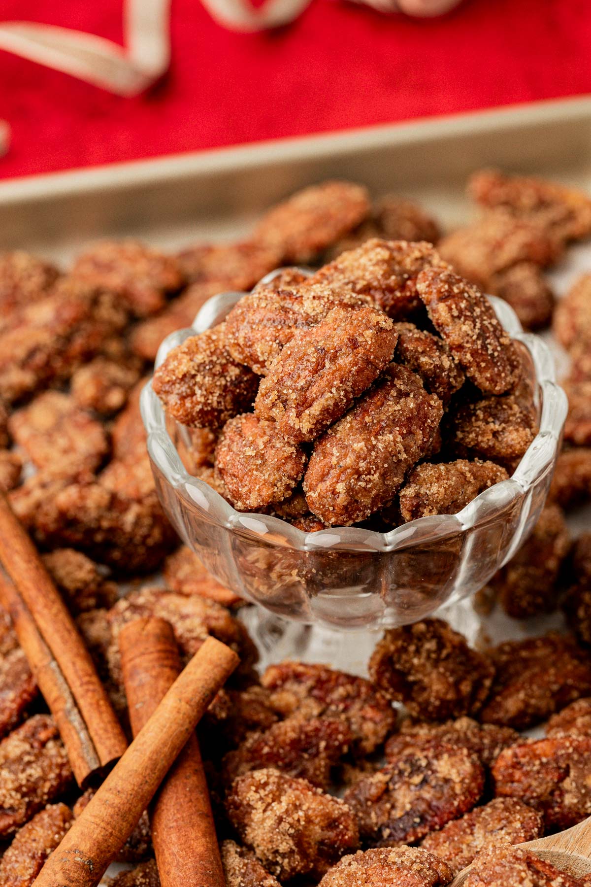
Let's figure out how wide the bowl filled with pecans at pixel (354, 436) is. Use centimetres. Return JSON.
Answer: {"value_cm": 8.8}
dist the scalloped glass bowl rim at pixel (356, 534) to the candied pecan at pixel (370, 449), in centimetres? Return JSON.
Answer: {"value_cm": 1.8}
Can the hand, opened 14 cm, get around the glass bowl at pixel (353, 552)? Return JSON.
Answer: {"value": true}
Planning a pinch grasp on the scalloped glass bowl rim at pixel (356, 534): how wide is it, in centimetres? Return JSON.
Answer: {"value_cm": 8.4}
